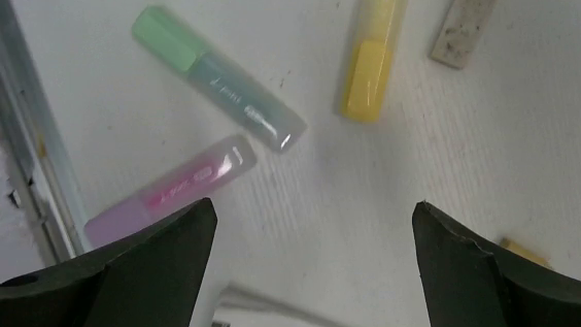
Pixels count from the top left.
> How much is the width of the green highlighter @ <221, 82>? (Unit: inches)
1.0 in
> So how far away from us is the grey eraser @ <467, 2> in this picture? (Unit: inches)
8.5 in
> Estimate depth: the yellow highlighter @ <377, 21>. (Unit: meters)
0.220 m
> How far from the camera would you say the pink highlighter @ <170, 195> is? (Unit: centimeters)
24.9 cm
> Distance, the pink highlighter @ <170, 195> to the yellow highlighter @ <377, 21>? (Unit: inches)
6.3 in
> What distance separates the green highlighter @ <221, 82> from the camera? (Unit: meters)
0.236 m
